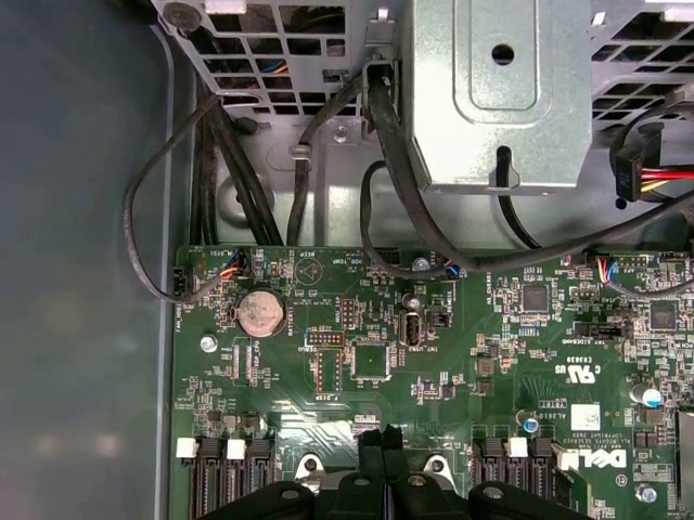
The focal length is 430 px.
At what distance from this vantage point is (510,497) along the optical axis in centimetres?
9.9

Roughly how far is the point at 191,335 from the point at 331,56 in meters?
0.130

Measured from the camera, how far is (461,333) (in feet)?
0.630

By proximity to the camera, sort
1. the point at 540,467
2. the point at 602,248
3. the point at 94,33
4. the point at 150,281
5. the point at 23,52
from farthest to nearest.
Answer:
the point at 602,248 > the point at 540,467 > the point at 150,281 > the point at 94,33 > the point at 23,52

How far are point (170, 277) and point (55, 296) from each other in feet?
0.223

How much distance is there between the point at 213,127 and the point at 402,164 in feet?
0.382

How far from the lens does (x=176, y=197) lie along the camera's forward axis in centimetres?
19.6

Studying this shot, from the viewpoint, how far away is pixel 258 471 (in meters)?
0.186

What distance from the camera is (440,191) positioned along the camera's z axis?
0.121 meters

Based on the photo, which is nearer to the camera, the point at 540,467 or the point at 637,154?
the point at 637,154

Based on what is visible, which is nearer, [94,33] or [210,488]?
[94,33]

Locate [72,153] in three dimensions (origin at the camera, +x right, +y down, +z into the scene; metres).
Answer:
(-0.081, -0.033, 0.126)

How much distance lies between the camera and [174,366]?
0.628 ft

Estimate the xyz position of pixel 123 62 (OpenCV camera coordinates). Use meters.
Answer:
(-0.079, -0.073, 0.152)

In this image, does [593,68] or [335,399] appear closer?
[593,68]

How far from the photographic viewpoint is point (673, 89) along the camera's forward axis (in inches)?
6.69

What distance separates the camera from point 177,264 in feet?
0.631

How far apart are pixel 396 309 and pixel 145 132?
0.127m

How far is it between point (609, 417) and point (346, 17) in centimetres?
19.5

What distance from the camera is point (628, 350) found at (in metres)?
0.192

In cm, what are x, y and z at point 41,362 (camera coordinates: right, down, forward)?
(-8.1, 2.6, 11.4)

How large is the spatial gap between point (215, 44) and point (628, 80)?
0.507 ft

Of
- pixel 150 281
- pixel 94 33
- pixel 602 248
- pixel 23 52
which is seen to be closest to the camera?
pixel 23 52
